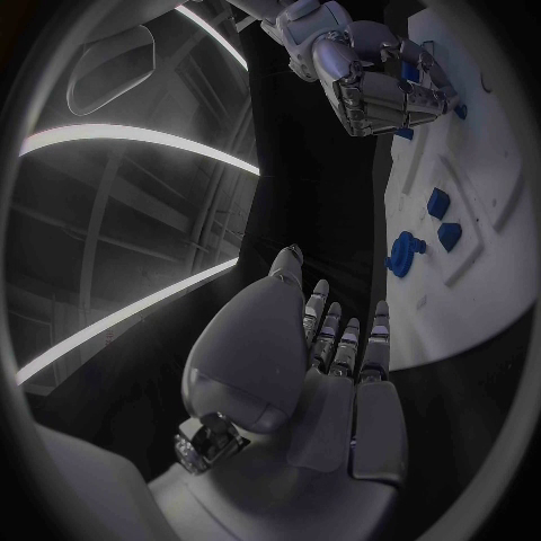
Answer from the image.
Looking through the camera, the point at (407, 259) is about 6in away.
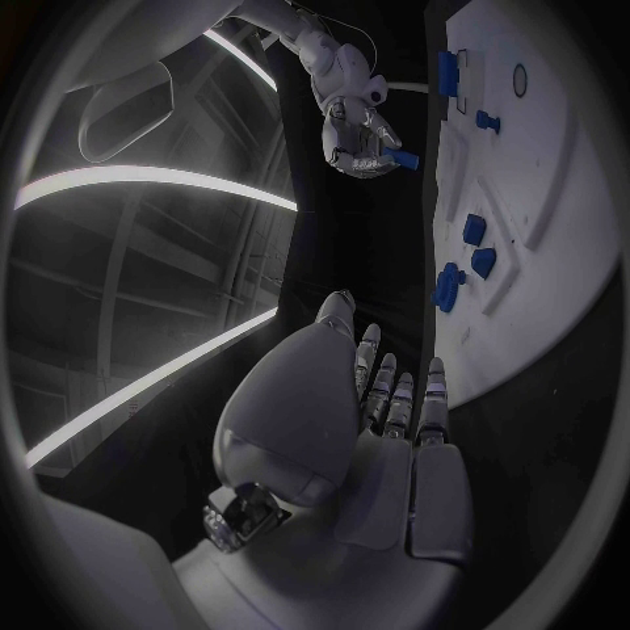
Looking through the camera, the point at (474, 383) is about 4in away.
